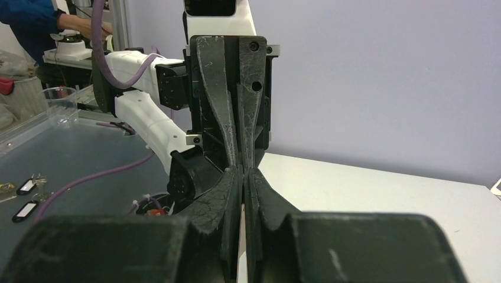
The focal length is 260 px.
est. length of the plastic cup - 110 mm
